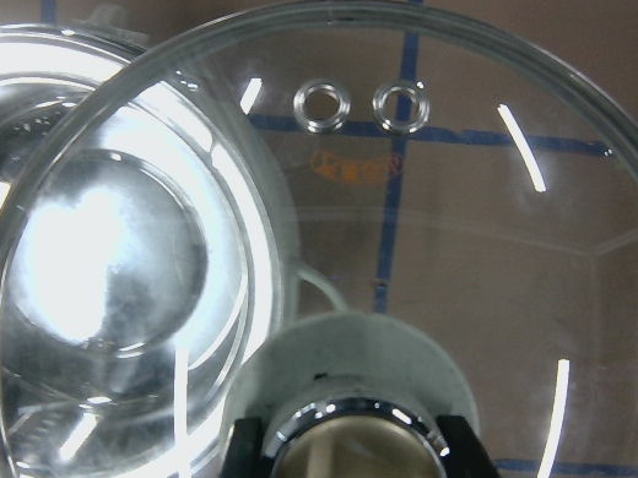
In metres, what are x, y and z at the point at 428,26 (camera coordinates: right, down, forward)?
(0.036, -0.070, 0.188)

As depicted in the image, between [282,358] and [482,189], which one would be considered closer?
[282,358]

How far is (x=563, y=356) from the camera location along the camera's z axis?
41.6cm

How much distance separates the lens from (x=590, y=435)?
42.6cm

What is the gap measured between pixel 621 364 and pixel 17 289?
1.339ft

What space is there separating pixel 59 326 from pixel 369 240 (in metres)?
0.206

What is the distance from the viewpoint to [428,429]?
0.135 meters

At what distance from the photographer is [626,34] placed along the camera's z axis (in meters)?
0.382

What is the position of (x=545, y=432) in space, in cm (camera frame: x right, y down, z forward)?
(16.8, 14.3, 42.6)

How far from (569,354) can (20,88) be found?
390mm

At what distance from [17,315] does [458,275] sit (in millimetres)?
286

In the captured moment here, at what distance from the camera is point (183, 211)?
0.319 meters

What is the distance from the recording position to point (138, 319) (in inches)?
13.11

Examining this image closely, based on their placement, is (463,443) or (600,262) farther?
(600,262)

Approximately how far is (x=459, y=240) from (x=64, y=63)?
270mm

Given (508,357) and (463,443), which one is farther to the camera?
(508,357)

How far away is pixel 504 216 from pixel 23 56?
307mm

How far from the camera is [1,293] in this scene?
0.189 metres

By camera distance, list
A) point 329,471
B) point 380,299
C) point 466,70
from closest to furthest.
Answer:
point 329,471 → point 466,70 → point 380,299

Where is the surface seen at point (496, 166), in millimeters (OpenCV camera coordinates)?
(121, -50, 393)

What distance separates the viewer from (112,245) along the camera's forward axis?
324 mm

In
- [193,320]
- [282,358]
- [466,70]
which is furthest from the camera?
[466,70]

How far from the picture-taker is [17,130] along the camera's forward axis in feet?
1.054
